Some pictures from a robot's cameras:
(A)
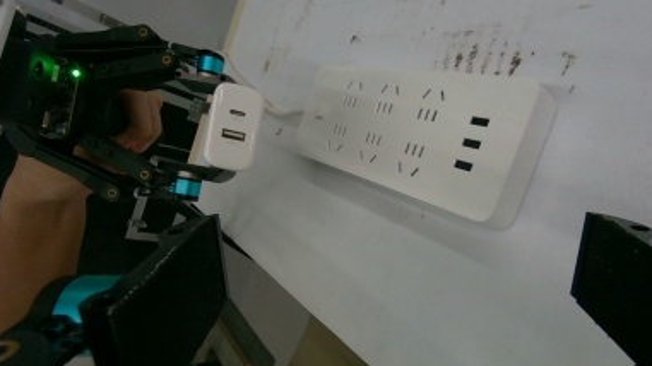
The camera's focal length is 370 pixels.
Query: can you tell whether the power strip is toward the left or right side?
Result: Right.
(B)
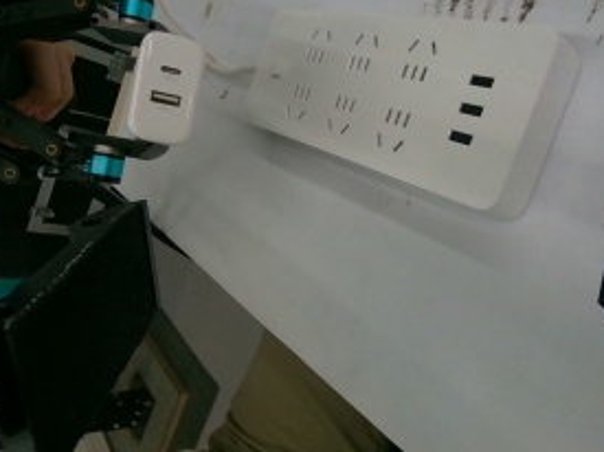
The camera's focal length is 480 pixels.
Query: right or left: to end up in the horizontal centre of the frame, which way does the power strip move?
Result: Left.
